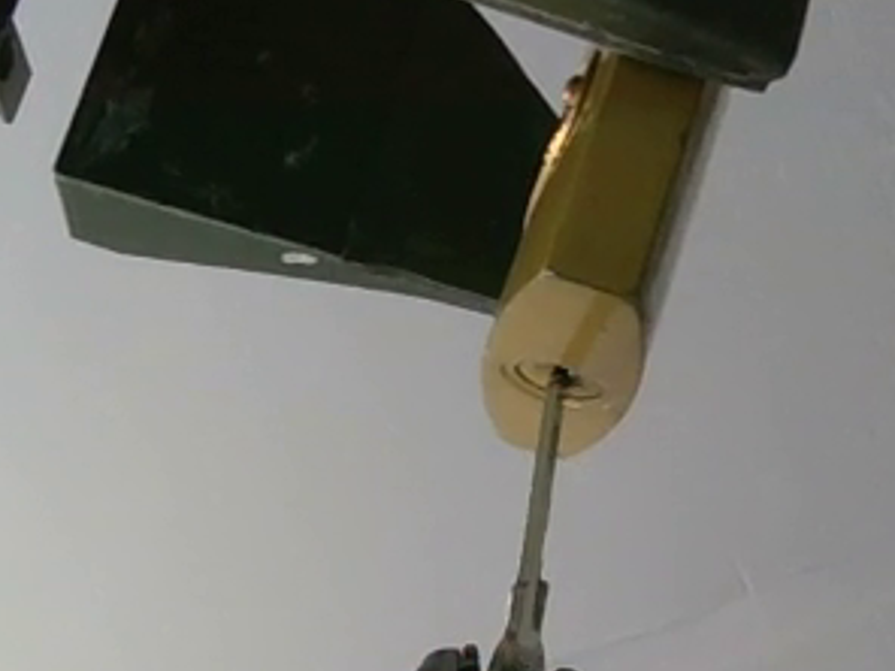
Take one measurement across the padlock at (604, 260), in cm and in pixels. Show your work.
Real span ≈ 1.4 cm
Opposite edges: (521, 237), (663, 277)
Span in the image = √((663 − 521)² + (277 − 237)²) = 148 px
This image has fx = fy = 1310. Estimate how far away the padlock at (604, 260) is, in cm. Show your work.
Depth = focal length × real span ÷ span in the image = 1310 × 1.4 ÷ 148 = 12.4 cm
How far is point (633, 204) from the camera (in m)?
0.117
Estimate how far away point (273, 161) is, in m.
0.170
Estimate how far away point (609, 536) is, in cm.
70.9
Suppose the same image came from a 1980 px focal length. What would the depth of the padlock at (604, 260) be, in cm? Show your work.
Depth = focal length × real span ÷ span in the image = 1980 × 1.4 ÷ 148 = 18.7 cm
